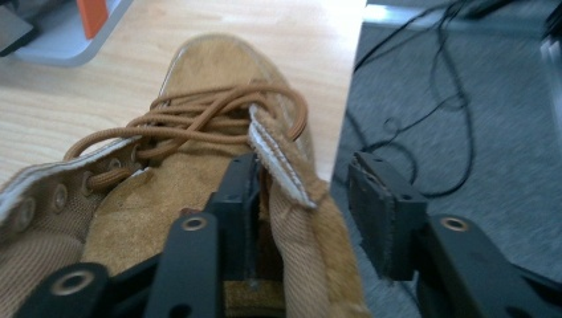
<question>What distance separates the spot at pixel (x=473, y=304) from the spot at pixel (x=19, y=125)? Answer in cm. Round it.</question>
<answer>38 cm</answer>
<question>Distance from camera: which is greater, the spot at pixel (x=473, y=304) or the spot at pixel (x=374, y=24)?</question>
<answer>the spot at pixel (x=374, y=24)</answer>
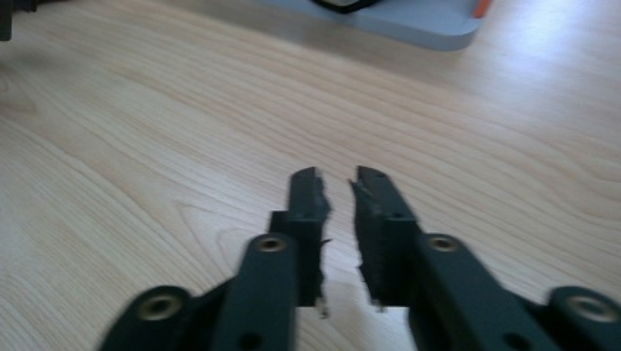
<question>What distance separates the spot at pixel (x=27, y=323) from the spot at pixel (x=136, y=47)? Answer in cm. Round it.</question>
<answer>20 cm</answer>
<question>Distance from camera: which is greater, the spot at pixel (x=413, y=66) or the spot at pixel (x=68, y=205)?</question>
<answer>the spot at pixel (x=413, y=66)</answer>
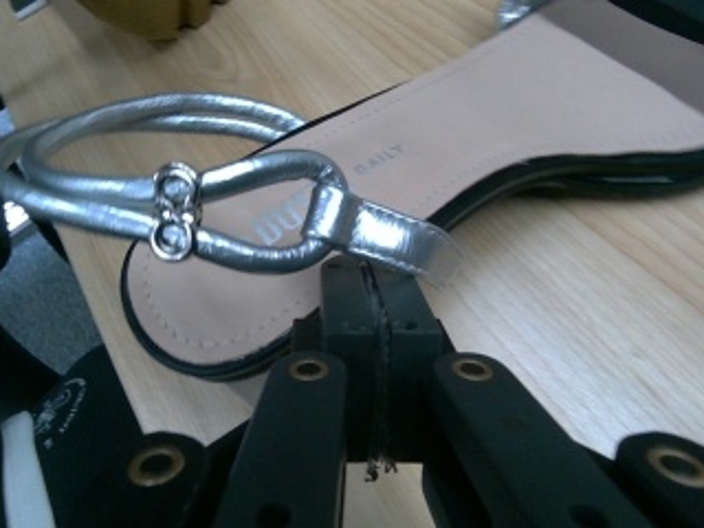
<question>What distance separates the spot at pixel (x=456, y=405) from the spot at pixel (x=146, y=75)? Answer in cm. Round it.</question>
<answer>22 cm</answer>
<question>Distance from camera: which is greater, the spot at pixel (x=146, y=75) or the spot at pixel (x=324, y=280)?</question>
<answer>the spot at pixel (x=146, y=75)</answer>
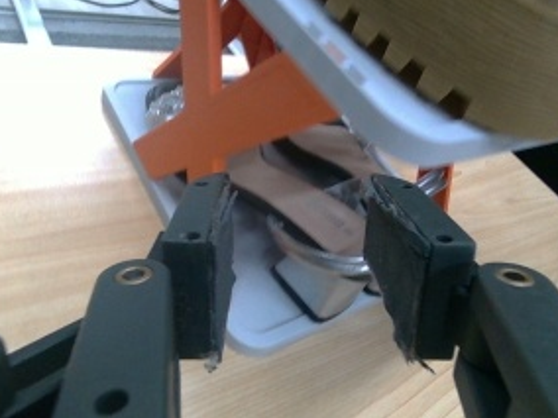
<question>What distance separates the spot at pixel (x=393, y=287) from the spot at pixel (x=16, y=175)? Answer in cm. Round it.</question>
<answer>26 cm</answer>
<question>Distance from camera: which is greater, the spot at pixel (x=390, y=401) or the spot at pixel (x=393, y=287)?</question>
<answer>the spot at pixel (x=390, y=401)</answer>
